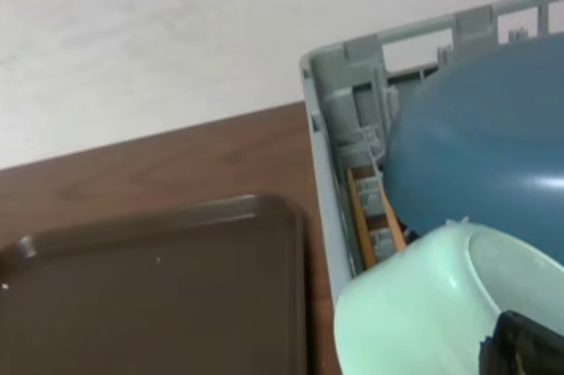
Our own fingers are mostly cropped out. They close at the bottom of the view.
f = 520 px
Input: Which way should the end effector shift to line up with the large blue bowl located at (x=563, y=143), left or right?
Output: For the large blue bowl located at (x=563, y=143), it's right.
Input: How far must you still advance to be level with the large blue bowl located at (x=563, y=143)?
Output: Approximately 14.9 cm.
